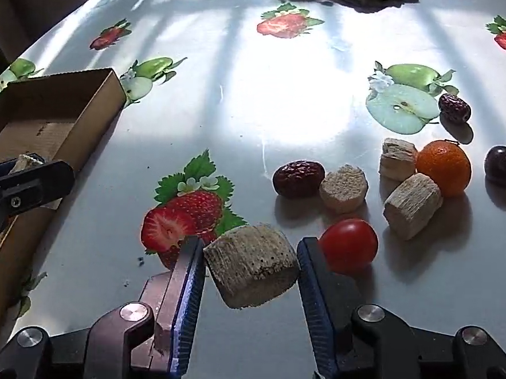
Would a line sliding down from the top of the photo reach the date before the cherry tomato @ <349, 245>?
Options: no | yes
yes
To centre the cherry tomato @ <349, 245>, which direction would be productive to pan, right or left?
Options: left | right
right
